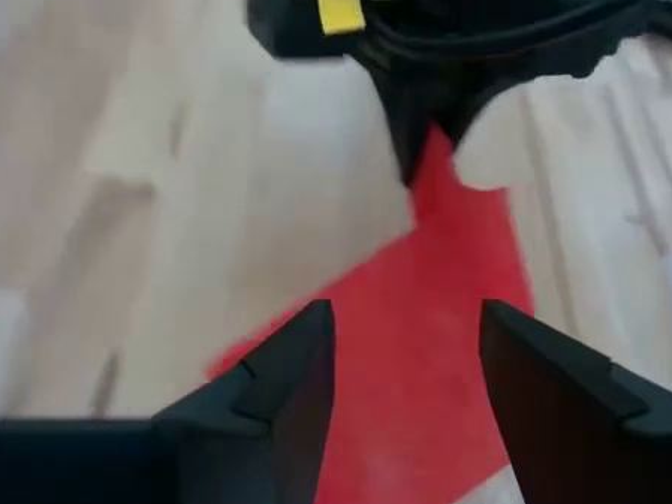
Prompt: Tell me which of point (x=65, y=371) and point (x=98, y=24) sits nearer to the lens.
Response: point (x=65, y=371)

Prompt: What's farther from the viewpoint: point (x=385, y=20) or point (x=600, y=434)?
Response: point (x=385, y=20)

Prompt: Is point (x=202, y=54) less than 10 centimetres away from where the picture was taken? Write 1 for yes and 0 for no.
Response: 0

